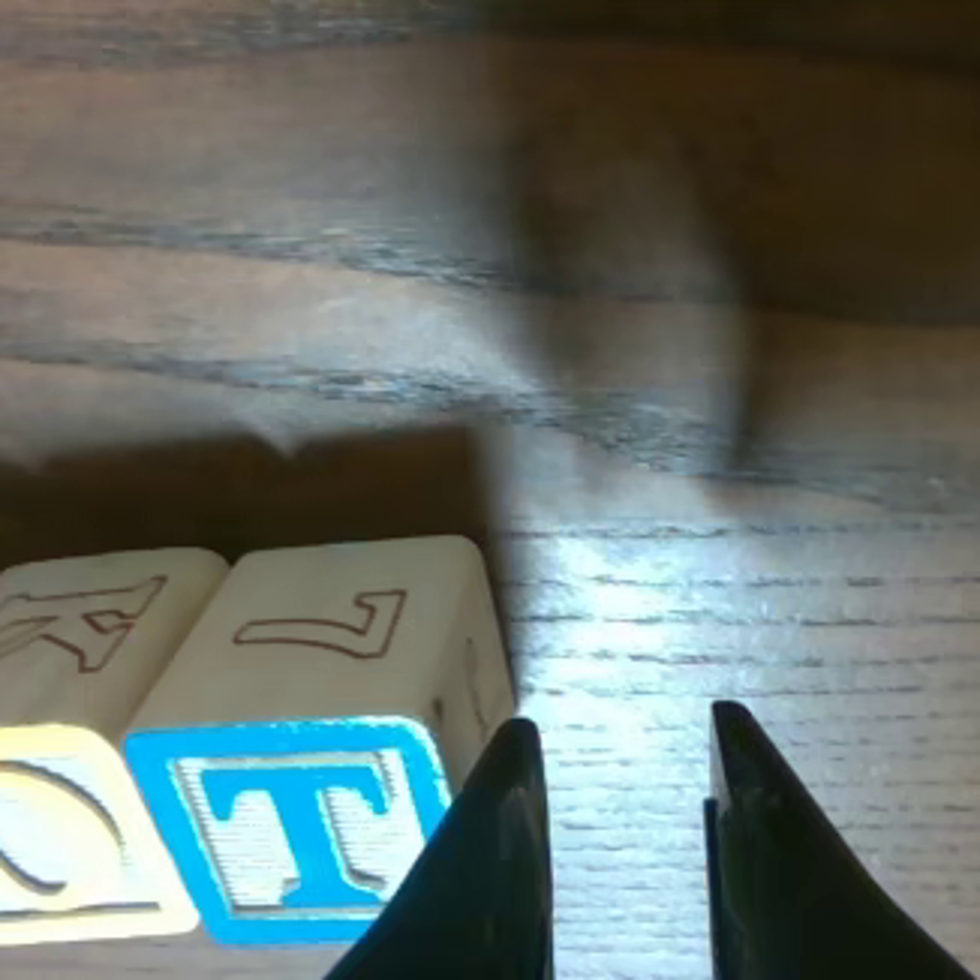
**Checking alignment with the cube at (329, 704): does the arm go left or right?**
Left.

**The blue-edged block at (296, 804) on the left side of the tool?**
Yes.

